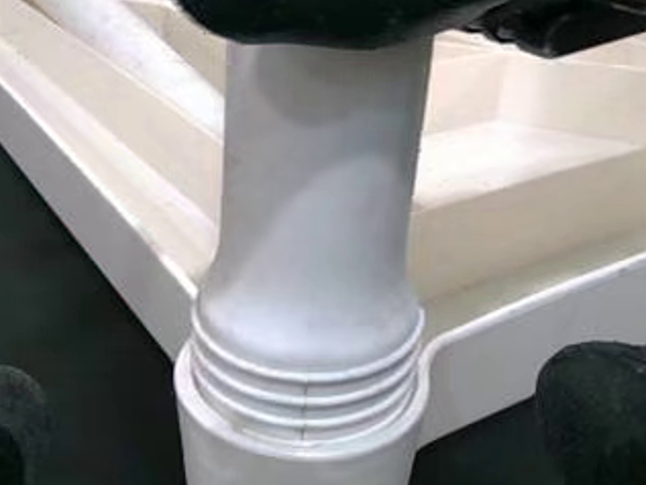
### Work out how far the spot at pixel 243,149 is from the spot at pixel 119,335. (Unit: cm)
around 13.1 cm

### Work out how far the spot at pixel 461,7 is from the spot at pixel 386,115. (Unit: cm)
around 3.6 cm

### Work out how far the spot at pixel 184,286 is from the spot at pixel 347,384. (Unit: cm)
around 6.9 cm

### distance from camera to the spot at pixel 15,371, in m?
around 0.095 m

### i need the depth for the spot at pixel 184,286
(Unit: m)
around 0.213 m

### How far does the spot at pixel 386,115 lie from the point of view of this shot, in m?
around 0.140 m

